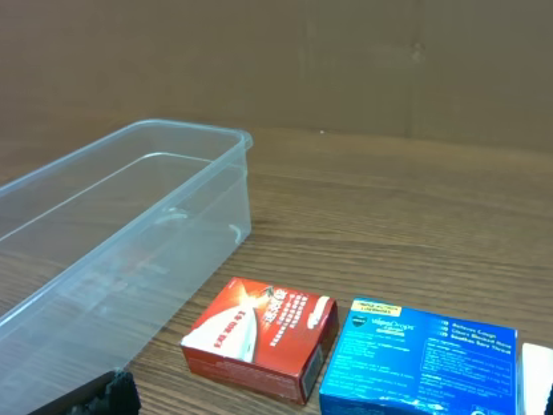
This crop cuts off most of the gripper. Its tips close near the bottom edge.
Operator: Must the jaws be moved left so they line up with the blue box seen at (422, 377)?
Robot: no
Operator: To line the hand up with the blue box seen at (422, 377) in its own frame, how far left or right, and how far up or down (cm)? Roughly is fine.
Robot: You'd move 5 centimetres to the right and 11 centimetres down.
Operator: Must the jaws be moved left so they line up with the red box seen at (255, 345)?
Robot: yes
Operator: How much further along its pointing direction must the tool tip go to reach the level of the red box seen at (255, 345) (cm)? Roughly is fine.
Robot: 15 centimetres from the fingertips.
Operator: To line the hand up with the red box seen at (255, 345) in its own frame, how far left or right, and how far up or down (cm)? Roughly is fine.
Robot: The in-plane displacement from the gripper axis to the red box seen at (255, 345) amounts to 5 centimetres to the left and 11 centimetres down.
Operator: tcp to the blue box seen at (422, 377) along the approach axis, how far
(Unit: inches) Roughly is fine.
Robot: 5 inches along the approach axis.
